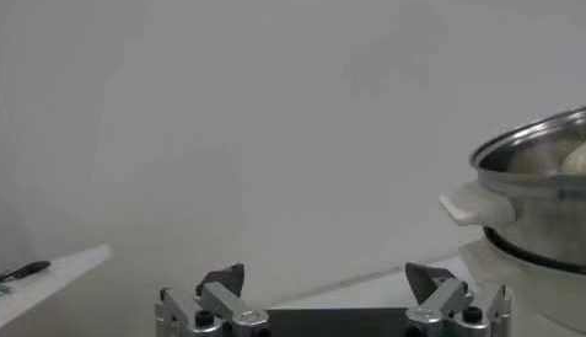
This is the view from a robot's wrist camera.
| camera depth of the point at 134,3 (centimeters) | 65.6 |
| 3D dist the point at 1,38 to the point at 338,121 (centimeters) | 57.1 |
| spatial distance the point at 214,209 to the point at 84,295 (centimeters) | 30.8 |
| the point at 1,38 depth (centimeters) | 67.2 |
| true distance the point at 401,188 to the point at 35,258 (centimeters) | 67.7 |
